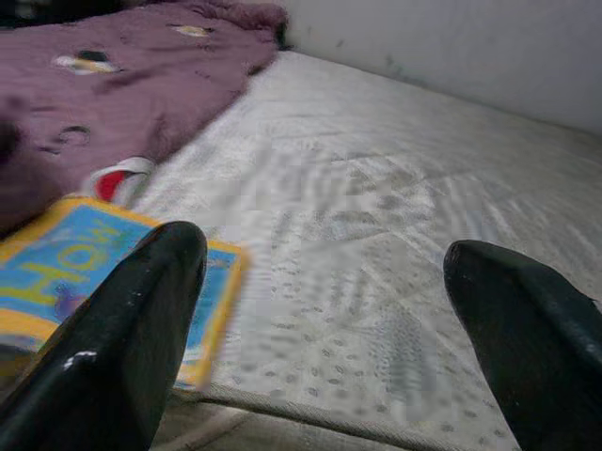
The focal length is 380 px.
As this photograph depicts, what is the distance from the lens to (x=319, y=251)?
0.43 meters

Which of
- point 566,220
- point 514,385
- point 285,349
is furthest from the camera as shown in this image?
point 566,220

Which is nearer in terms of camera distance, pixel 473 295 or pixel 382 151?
pixel 473 295

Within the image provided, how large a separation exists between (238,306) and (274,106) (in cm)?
56.6

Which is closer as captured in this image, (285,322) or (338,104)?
(285,322)

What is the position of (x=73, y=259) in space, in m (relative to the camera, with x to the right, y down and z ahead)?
(-0.187, 0.029, 0.311)

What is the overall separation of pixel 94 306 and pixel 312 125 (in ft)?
2.39

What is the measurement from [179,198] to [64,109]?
21.6 cm

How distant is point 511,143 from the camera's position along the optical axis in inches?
39.79

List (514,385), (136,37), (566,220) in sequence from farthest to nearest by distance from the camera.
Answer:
(136,37) → (566,220) → (514,385)

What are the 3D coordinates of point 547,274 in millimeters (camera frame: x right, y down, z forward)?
(47, 10, 72)

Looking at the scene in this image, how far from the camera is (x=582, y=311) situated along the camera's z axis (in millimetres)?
62

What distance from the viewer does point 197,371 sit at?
26.6 centimetres

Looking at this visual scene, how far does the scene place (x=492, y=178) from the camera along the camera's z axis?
75.5cm

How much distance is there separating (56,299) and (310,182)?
1.178 ft

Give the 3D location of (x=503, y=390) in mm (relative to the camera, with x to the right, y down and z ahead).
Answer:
(41, 34, 76)

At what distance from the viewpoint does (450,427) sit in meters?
0.28

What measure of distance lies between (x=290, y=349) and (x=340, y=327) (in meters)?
0.06

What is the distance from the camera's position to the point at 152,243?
82mm

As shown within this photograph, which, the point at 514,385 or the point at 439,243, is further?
the point at 439,243

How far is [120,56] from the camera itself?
2.530 ft

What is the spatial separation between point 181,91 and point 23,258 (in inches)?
17.88

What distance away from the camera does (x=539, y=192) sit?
75.7cm
